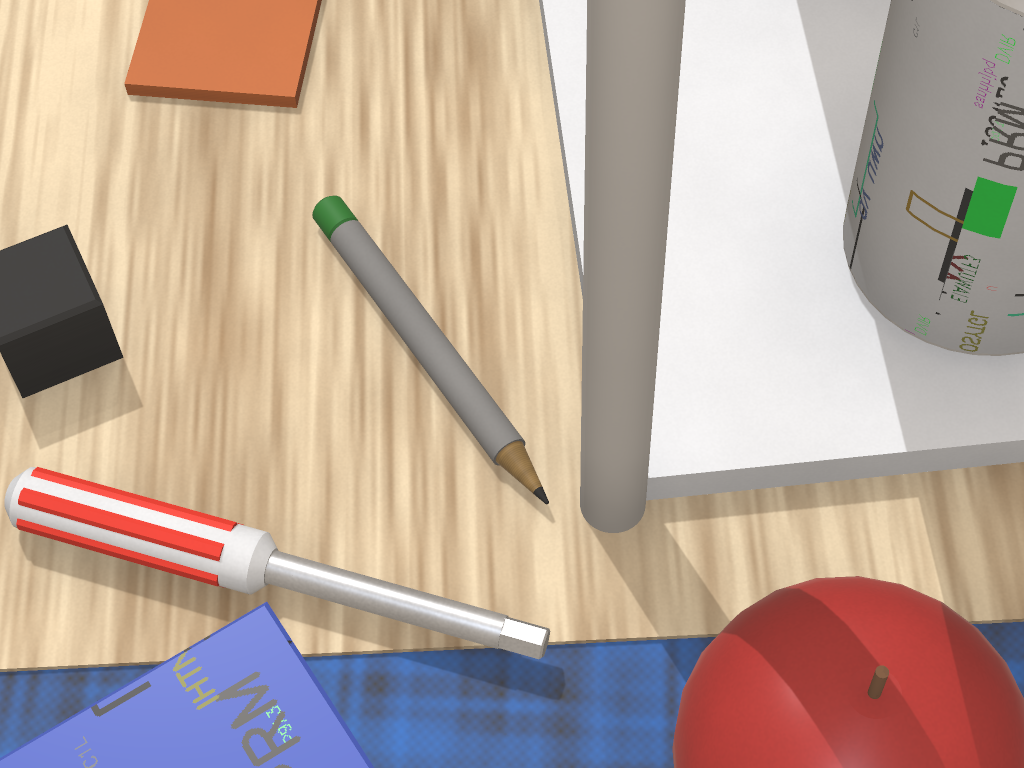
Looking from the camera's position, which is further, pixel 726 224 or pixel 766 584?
pixel 726 224

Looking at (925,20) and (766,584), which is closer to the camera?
(925,20)

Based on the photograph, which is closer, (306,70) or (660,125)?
(660,125)

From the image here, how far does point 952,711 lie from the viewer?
13.64 inches

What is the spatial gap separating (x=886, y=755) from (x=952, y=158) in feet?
0.418

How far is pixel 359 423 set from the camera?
45.4 centimetres

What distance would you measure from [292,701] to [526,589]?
146 mm

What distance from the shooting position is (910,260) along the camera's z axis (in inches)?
16.73

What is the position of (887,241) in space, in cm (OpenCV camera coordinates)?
(8.7, -3.3, 42.8)

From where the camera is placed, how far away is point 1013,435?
1.428 ft

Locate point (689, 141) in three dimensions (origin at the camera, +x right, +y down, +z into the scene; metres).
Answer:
(0.046, -0.063, 0.483)

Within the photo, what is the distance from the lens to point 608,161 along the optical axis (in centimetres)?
31.9

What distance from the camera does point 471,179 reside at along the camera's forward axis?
492mm

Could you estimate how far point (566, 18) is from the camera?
1.661 feet

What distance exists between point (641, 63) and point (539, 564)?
16.7 centimetres

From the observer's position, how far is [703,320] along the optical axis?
0.454 metres

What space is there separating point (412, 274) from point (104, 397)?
83 millimetres
